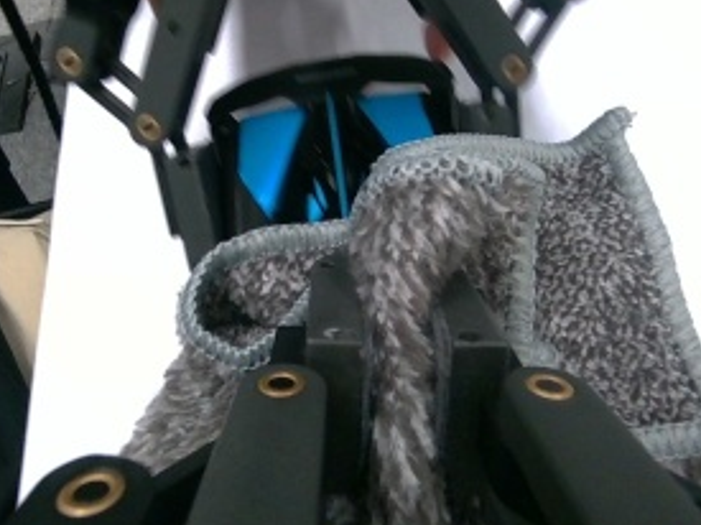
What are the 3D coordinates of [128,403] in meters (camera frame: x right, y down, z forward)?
(-0.062, 0.039, 0.151)

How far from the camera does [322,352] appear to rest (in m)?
0.075

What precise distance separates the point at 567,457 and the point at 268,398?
3.3 cm

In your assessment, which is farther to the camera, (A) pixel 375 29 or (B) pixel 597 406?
(A) pixel 375 29

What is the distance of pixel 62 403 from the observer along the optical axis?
0.500 feet

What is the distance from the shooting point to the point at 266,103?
0.504 ft

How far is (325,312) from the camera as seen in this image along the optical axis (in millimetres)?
82

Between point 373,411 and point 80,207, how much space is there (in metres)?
0.145

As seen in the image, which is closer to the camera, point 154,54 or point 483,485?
point 483,485

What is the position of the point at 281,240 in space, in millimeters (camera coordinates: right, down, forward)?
(-14, -4, 114)

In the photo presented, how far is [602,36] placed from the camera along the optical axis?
200mm

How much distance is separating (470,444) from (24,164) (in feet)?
4.039

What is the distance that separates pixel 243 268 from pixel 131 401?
2.56 inches

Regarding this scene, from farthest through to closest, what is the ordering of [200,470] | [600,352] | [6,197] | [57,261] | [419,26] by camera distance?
[6,197]
[419,26]
[57,261]
[600,352]
[200,470]

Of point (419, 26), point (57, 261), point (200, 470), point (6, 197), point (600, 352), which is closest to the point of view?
point (200, 470)

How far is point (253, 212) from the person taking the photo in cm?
14.4

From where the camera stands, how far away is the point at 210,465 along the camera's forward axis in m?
0.056

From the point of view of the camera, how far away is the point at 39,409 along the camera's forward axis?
15.2 centimetres

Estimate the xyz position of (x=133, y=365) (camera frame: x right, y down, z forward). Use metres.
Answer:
(-0.062, 0.030, 0.156)

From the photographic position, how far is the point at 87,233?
7.02 inches

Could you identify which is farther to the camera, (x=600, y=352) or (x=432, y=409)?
(x=600, y=352)

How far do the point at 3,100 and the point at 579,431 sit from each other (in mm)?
1358

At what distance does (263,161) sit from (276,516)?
0.111 metres
